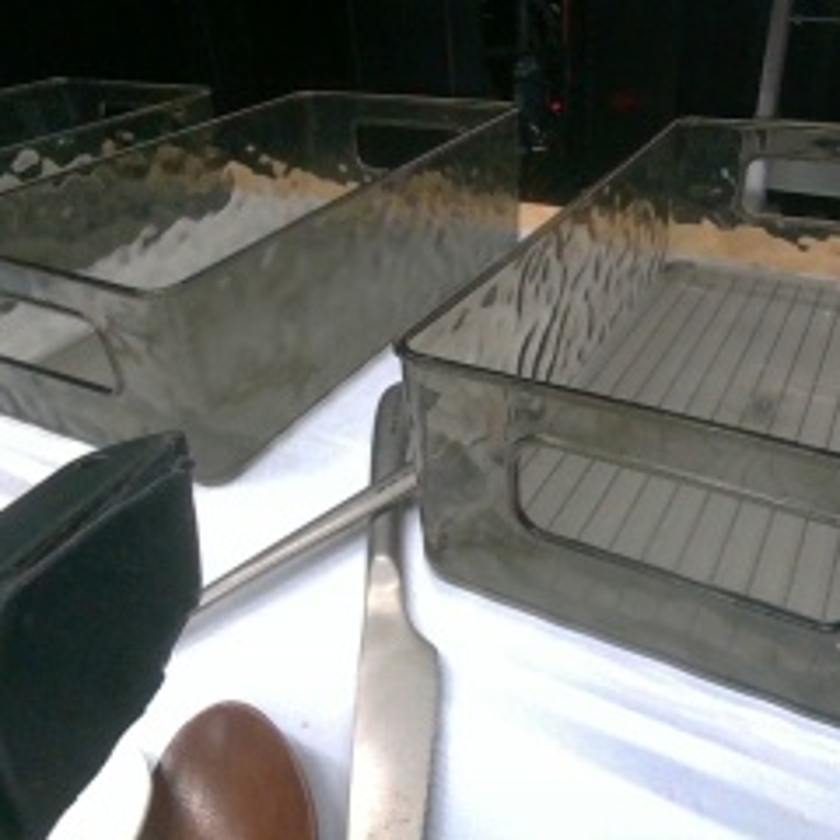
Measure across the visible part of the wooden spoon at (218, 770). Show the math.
Actual size: about 3.1 cm
Opposite edges: (155, 770), (302, 770)
Apparent size = 302 - 155 = 147 px
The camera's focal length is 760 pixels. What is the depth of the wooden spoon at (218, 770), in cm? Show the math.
Distance from the camera = focal length * actual size / apparent size = 760 * 3.1 / 147 = 16.0 cm
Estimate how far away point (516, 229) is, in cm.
44.3
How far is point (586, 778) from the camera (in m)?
0.18
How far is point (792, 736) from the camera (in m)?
0.18
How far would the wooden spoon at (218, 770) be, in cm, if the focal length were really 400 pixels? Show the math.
Distance from the camera = focal length * actual size / apparent size = 400 * 3.1 / 147 = 8.4 cm
